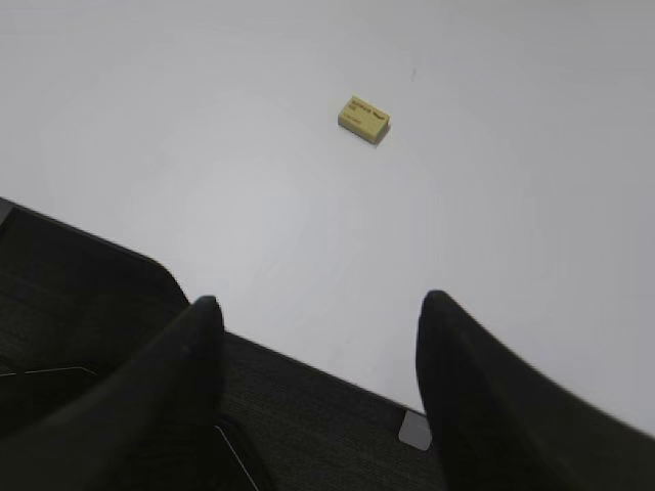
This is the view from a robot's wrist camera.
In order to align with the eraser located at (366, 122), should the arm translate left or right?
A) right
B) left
A) right
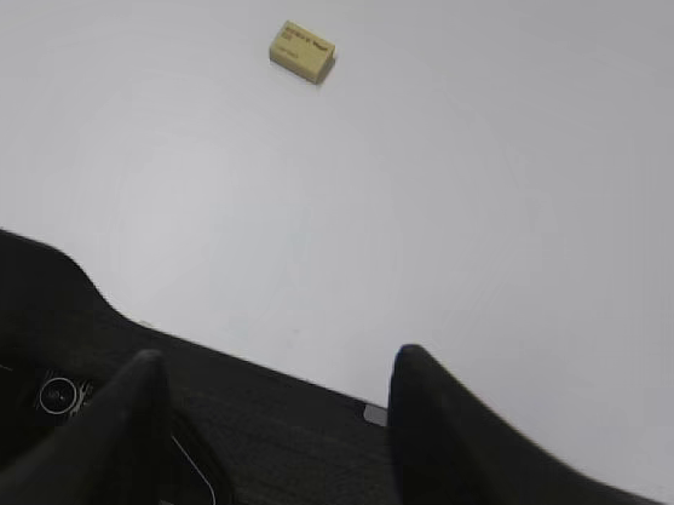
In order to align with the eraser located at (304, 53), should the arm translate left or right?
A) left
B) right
B) right
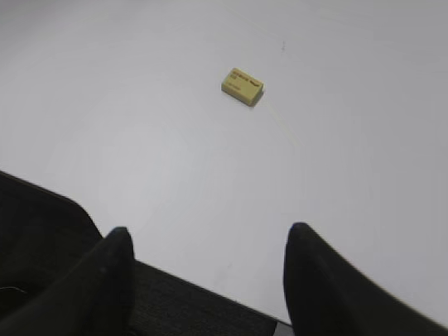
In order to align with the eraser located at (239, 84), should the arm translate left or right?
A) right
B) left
A) right
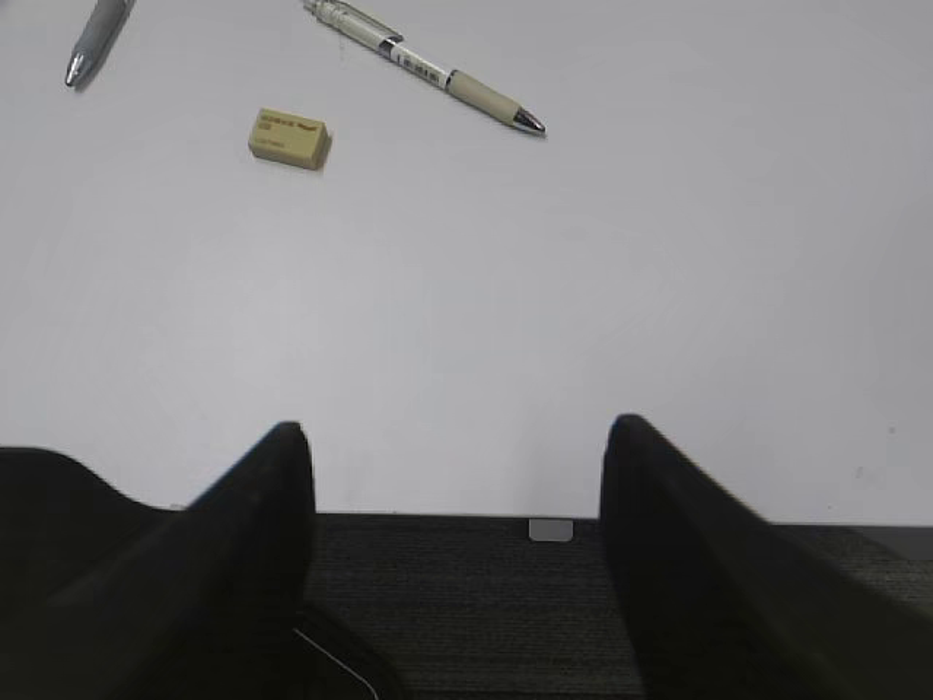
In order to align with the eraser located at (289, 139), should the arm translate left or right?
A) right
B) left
B) left
